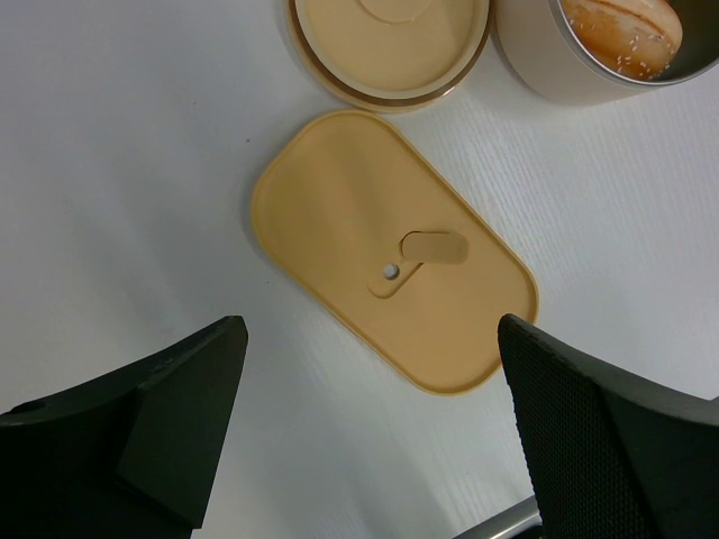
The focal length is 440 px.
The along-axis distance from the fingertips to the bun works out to 13.9 centimeters.
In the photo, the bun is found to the right of the gripper.
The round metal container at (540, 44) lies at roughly 21.9 centimeters from the camera.
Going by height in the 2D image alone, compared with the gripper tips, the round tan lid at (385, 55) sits higher.
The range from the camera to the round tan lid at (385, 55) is 23.9 centimeters.
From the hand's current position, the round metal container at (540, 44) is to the right.
